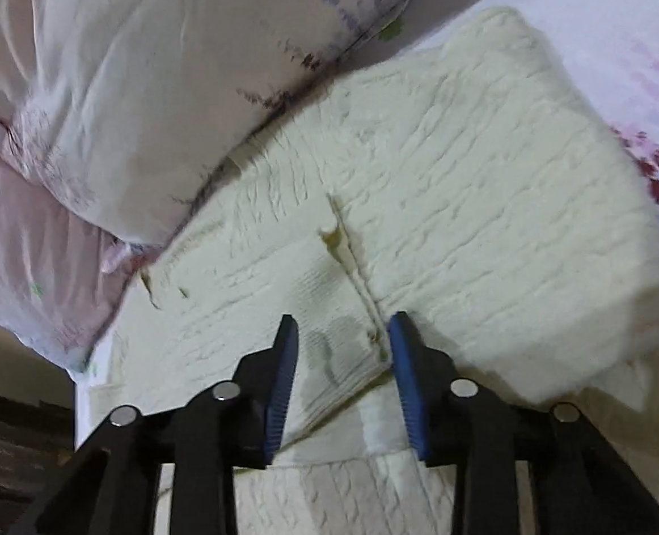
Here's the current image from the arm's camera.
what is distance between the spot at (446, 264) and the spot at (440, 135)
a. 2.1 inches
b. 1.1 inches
a
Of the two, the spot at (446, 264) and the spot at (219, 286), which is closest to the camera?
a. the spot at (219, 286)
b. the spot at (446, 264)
b
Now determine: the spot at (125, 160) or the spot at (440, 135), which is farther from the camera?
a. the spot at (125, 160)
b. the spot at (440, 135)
a
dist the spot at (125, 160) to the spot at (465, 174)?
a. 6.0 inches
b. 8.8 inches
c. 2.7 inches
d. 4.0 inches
b
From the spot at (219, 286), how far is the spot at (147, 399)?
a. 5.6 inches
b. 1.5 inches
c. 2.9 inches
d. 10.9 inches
a
